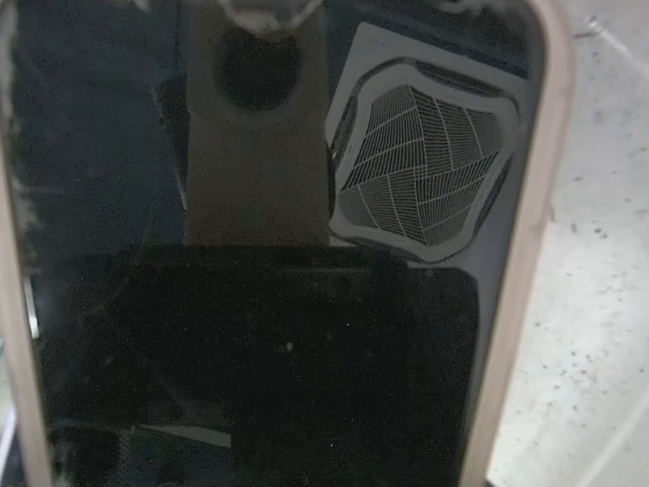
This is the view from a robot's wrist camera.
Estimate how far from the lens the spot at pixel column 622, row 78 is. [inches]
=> around 5.7 in
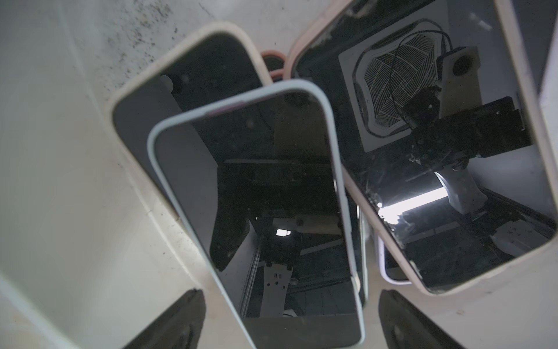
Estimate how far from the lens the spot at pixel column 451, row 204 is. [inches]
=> around 4.1 in
